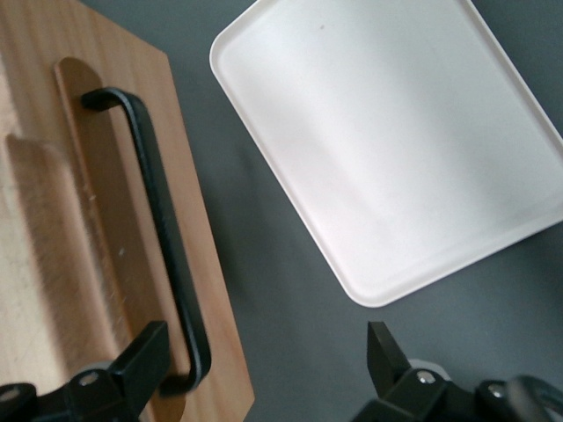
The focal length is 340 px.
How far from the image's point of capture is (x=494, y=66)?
0.351 metres

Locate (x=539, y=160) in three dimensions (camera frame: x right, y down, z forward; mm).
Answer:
(265, -53, 350)

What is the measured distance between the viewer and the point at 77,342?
15.3 centimetres

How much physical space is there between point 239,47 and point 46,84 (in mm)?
312

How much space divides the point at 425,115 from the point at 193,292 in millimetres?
322

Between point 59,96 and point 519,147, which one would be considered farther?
point 519,147

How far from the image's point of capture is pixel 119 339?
16.3 centimetres

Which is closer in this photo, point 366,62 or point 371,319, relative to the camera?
point 366,62

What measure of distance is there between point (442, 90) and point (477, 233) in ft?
0.530

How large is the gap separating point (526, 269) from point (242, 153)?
0.354 m

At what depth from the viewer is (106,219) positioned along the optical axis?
0.546ft

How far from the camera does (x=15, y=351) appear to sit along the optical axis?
162 millimetres

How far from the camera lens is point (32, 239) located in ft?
0.473

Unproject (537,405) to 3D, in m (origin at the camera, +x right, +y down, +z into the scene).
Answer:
(0.063, 0.049, 0.085)

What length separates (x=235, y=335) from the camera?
265mm

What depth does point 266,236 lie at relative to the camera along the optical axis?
0.441 m

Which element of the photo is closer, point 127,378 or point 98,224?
point 127,378
